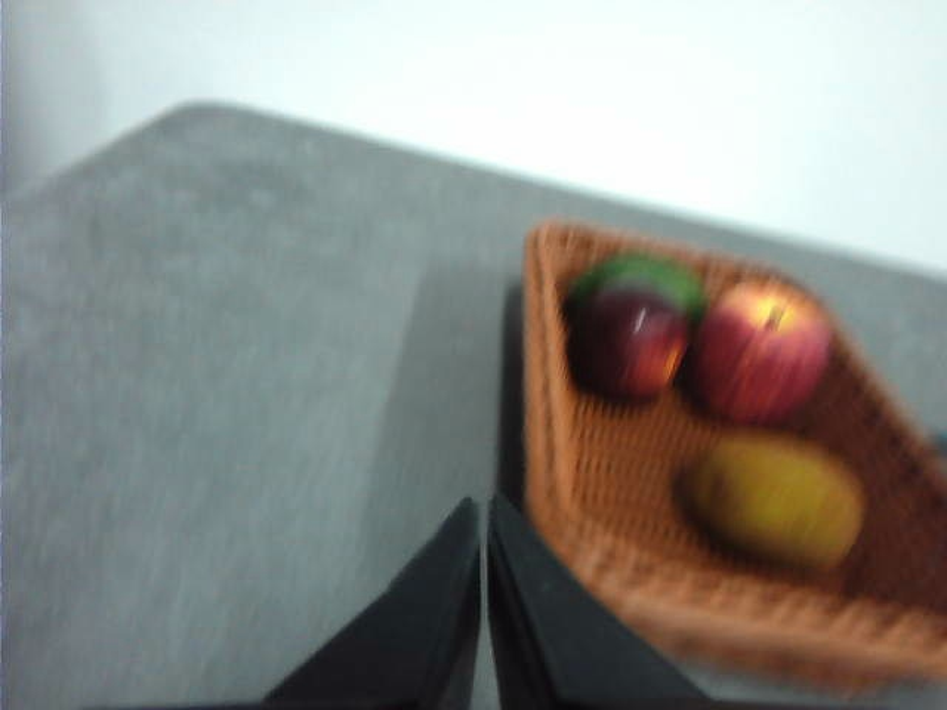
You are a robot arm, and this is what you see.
* **fingertips nearer the dark purple-red fruit or the wicker basket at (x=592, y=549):** The wicker basket.
* **fingertips nearer the golden fruit or the red apple:** The golden fruit.
